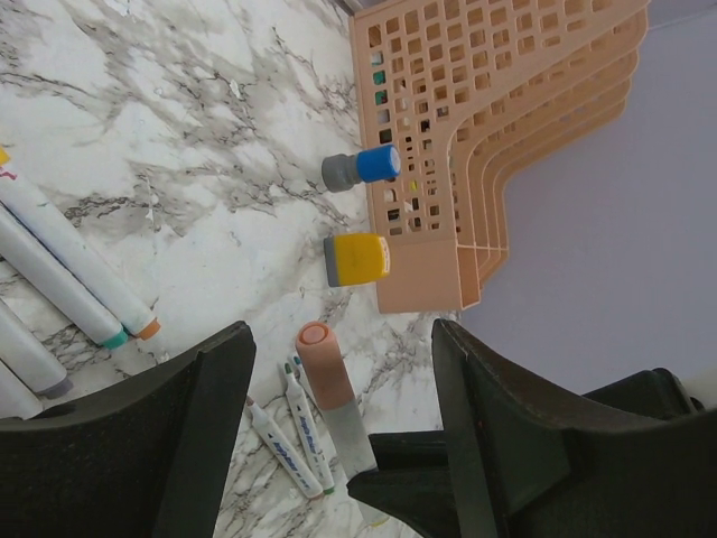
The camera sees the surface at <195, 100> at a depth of 262 millimetres.
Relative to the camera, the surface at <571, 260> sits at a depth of 689 millimetres.
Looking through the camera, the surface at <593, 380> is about 682 millimetres away.
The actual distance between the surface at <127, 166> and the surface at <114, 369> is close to 99 millimetres.
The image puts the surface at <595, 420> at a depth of 64 millimetres.
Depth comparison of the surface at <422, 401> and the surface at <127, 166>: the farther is the surface at <422, 401>.
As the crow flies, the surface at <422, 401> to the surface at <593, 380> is 312 millimetres.
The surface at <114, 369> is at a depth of 203 millimetres.
